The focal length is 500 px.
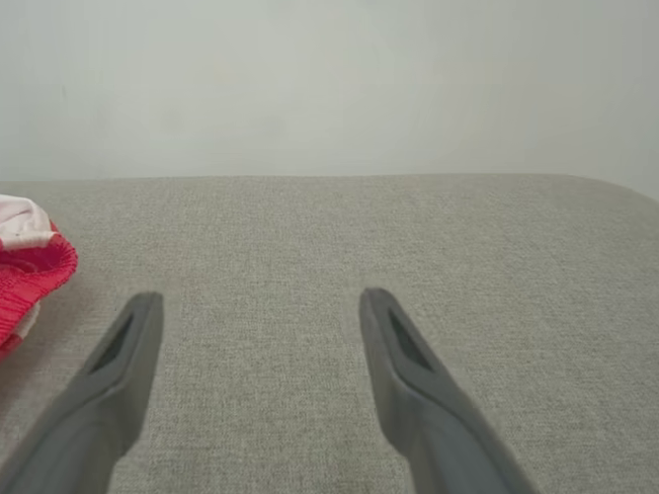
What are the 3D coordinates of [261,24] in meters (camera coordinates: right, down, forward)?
(-0.067, -0.215, 0.497)

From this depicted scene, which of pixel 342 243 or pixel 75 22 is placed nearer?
pixel 342 243

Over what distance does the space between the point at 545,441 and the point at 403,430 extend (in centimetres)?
13.4

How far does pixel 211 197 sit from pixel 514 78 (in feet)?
1.209

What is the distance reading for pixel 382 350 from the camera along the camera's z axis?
94 mm

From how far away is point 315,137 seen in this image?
556mm

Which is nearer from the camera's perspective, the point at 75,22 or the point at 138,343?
the point at 138,343

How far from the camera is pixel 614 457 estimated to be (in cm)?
18.7

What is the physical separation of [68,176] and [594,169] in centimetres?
60.5

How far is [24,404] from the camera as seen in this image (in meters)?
0.173

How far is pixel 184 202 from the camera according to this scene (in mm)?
340

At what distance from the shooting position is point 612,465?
184 mm

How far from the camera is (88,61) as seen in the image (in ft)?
1.616

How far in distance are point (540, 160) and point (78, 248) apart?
1.684 feet

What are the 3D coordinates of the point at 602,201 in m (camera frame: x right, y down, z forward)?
(0.209, -0.034, 0.406)

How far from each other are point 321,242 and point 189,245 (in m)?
0.077

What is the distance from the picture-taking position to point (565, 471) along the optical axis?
179 mm

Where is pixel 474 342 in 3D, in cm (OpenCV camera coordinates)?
(6.6, 4.4, 23.1)

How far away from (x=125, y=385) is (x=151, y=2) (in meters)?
0.490

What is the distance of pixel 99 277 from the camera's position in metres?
0.245

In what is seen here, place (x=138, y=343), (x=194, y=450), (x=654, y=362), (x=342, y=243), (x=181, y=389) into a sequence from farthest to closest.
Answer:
(x=342, y=243) → (x=654, y=362) → (x=181, y=389) → (x=194, y=450) → (x=138, y=343)

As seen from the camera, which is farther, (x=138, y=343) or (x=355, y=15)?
(x=355, y=15)

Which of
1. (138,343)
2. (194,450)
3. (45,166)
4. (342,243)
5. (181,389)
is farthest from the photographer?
(45,166)
